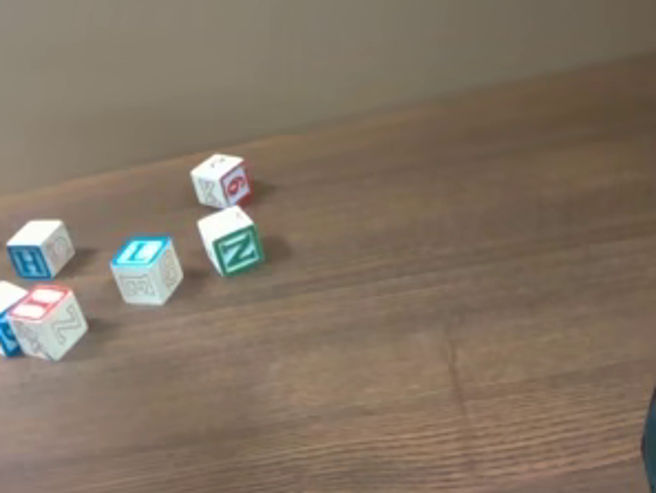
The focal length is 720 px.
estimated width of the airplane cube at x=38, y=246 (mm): 44
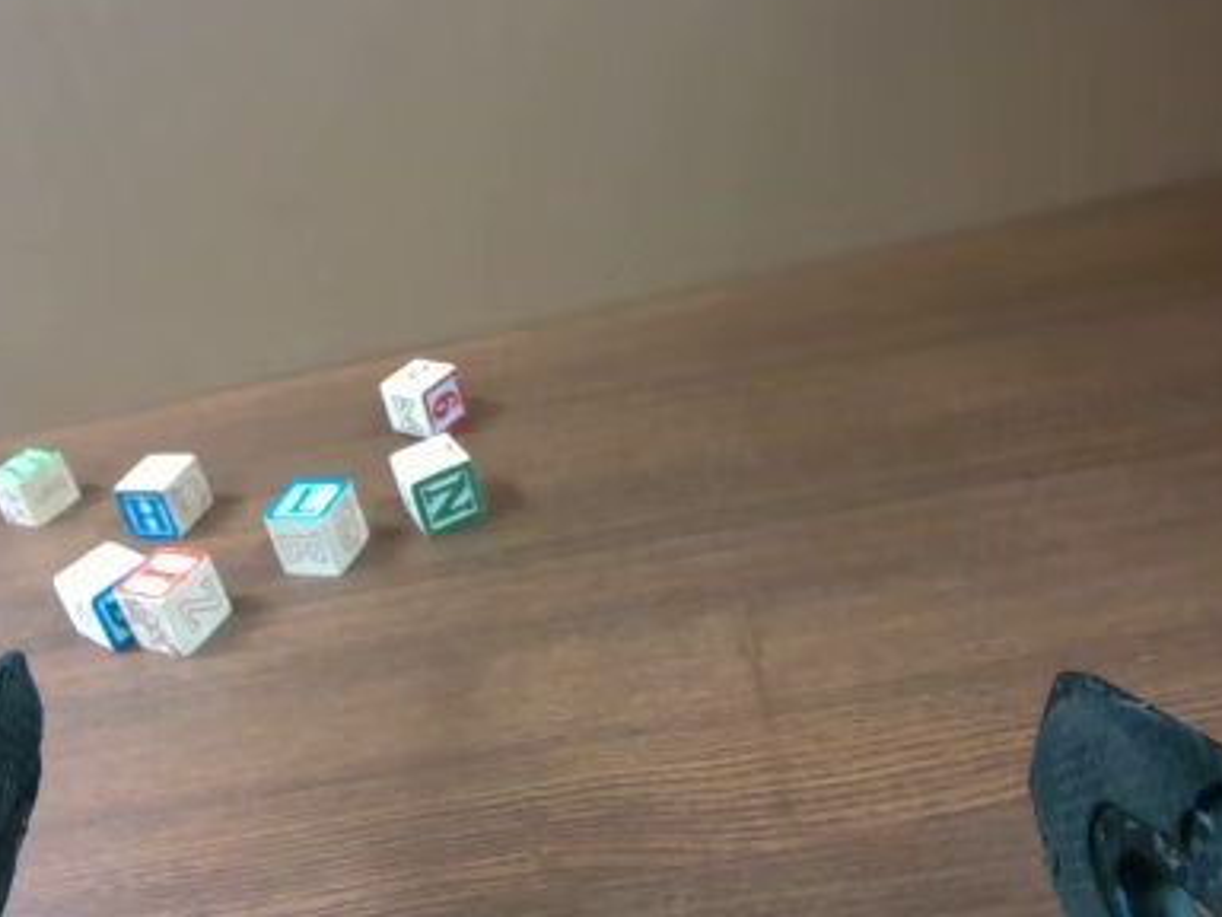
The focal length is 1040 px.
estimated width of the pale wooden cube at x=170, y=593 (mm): 39
